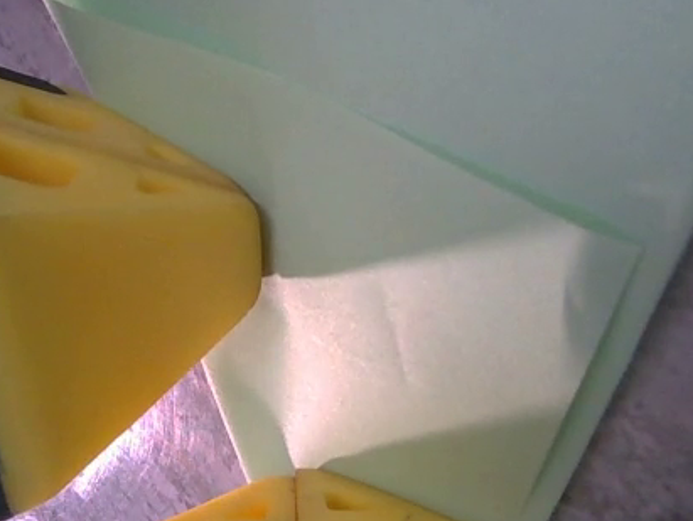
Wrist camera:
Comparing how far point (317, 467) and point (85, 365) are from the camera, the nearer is point (85, 365).
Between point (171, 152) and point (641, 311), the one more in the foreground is point (641, 311).
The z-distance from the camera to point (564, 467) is 6.9 centimetres.
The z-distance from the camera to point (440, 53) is 6.6 centimetres.
